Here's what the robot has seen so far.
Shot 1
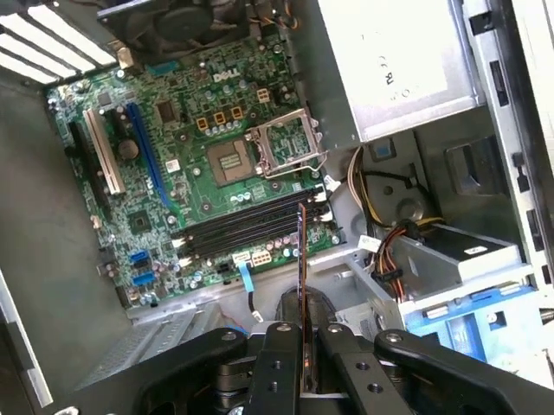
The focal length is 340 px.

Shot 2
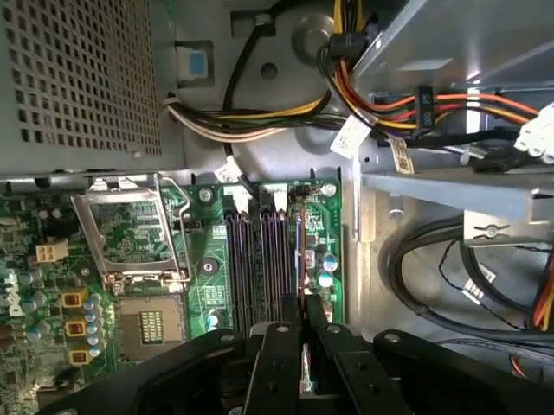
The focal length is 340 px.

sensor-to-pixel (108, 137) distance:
4.5 in
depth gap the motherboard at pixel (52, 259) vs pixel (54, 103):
4.3 in
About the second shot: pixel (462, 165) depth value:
7.8 in
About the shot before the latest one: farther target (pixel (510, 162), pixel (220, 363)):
pixel (510, 162)
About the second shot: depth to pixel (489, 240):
6.3 in
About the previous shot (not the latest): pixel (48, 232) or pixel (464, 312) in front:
pixel (464, 312)
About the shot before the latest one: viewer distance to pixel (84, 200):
14.0 in
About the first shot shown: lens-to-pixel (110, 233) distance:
14.2 in
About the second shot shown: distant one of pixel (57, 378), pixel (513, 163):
pixel (57, 378)
